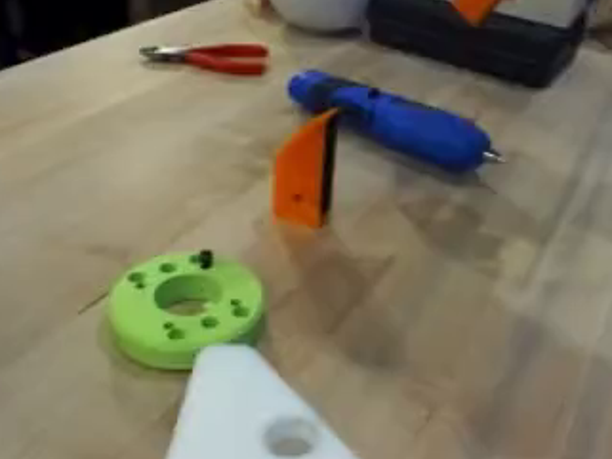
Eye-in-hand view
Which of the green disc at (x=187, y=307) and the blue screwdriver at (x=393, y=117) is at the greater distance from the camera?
The blue screwdriver
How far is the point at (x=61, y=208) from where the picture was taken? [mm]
517 mm
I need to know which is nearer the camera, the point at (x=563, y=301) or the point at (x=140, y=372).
The point at (x=140, y=372)
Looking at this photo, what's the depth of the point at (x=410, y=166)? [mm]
603 mm
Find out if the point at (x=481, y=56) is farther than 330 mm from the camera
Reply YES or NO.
YES
